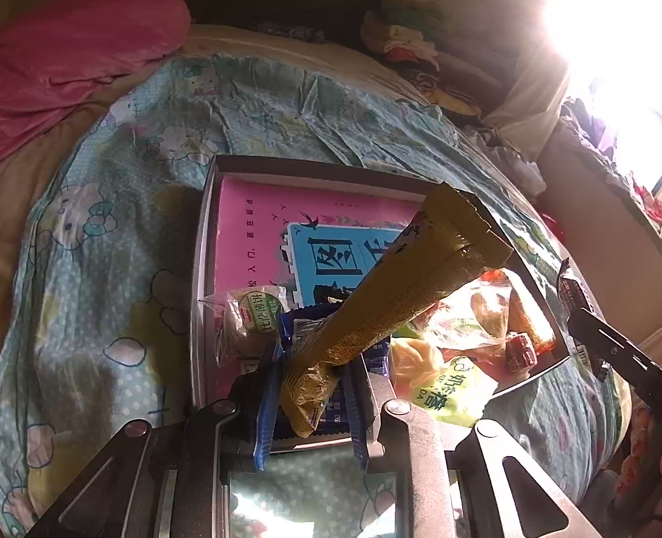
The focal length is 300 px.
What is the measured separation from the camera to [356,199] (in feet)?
0.962

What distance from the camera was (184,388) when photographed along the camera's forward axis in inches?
5.07

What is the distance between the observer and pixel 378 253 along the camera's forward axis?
0.827 ft

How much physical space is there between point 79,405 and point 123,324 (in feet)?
0.193

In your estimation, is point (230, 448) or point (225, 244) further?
point (225, 244)

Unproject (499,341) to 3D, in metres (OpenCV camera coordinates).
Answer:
(0.125, 0.053, 0.190)

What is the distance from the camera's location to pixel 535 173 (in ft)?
3.769

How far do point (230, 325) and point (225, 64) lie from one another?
509 mm

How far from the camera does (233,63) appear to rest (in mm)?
429

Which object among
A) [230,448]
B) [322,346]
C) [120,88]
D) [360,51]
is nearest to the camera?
[230,448]

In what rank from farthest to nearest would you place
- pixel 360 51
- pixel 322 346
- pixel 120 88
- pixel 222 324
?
pixel 360 51
pixel 120 88
pixel 222 324
pixel 322 346

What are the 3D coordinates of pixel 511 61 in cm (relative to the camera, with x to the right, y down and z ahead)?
(115.2, -129.7, 127.1)

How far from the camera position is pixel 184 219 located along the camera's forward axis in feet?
0.681

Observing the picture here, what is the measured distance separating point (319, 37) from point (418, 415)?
1777mm

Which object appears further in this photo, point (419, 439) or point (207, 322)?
point (207, 322)

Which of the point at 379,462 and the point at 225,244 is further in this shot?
the point at 225,244

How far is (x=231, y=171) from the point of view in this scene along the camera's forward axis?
0.805 feet

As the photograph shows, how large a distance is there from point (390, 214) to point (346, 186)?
52 millimetres

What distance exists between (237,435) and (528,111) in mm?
1954

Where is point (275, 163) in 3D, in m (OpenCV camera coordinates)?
(-0.049, -0.096, 0.255)

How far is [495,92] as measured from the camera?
4.539ft

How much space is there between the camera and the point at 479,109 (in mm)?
1443

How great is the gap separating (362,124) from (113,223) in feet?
1.404
